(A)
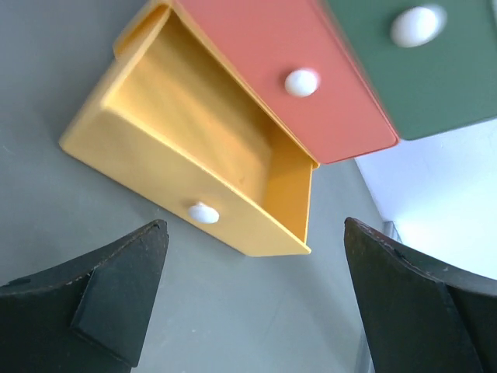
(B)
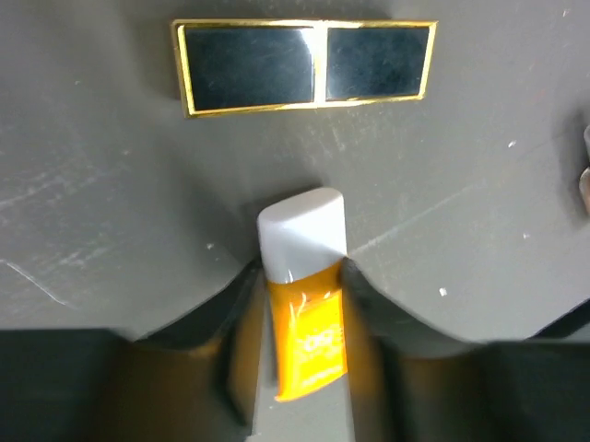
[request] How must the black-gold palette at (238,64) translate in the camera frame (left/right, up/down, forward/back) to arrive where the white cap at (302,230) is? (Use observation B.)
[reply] Right: 1.6 cm, down: 4.1 cm and forward: 3.9 cm.
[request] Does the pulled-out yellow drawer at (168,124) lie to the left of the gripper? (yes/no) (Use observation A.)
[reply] Yes.
